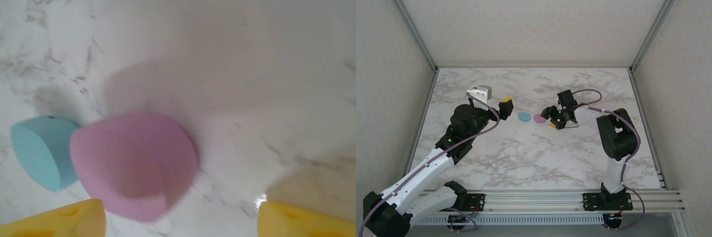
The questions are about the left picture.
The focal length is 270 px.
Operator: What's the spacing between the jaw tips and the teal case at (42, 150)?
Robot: 9.1 cm
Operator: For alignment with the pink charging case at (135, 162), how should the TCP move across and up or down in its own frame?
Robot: left 1.6 cm, up 1.8 cm
